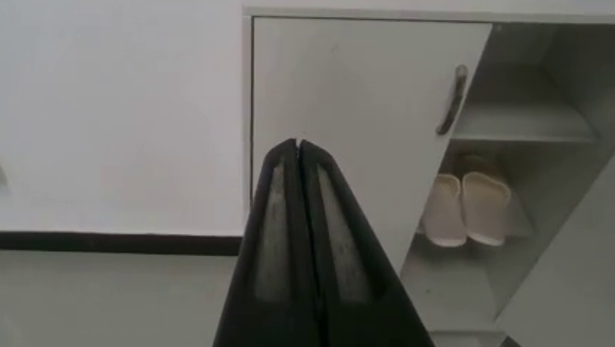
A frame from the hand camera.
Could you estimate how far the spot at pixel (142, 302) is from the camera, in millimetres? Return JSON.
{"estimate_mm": 941}
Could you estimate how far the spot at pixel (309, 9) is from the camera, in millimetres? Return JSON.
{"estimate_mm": 418}
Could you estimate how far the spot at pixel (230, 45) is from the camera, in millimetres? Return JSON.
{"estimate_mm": 711}
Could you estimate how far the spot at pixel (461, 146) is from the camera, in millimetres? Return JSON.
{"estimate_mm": 862}
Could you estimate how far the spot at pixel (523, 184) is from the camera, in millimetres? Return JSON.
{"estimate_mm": 799}
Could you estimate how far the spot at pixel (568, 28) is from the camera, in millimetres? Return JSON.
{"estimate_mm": 701}
